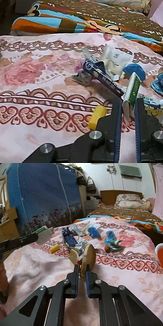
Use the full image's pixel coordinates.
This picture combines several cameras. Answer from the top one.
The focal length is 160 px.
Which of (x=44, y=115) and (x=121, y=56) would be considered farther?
(x=121, y=56)

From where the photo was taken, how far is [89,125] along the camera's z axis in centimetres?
17.5

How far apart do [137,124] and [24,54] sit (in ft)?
0.873

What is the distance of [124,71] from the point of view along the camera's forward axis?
0.266 m

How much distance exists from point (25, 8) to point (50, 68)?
2042 millimetres

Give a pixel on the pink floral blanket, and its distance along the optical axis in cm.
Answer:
(26, 96), 19.5 cm

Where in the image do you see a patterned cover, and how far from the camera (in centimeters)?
(91, 16), 108.1 centimeters

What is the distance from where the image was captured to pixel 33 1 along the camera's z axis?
1.874 meters

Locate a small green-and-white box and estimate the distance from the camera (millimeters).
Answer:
(133, 88), 134 millimeters

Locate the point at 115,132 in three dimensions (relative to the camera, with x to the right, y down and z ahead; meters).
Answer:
(0.017, 0.029, 0.084)

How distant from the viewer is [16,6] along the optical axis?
6.145 ft

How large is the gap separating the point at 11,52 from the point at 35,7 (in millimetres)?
725

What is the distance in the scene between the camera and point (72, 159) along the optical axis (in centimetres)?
6.9

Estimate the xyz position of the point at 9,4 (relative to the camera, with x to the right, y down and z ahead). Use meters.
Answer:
(-0.913, -0.839, 1.593)

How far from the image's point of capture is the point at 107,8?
160.9 centimetres

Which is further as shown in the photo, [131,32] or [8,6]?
[8,6]

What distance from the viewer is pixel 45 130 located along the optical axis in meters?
0.163

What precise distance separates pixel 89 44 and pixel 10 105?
22.1 cm

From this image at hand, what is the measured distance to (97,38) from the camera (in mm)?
361

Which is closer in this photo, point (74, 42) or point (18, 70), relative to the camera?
point (18, 70)
